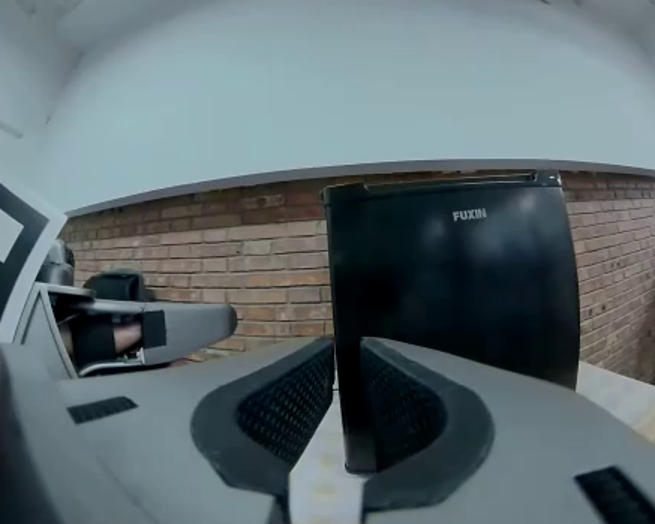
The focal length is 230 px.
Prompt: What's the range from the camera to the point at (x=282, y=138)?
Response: ~69.0 cm

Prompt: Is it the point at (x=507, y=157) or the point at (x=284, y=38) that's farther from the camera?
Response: the point at (x=284, y=38)

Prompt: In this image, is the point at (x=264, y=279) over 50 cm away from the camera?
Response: yes

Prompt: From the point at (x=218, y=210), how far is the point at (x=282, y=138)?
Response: ~39.4 cm

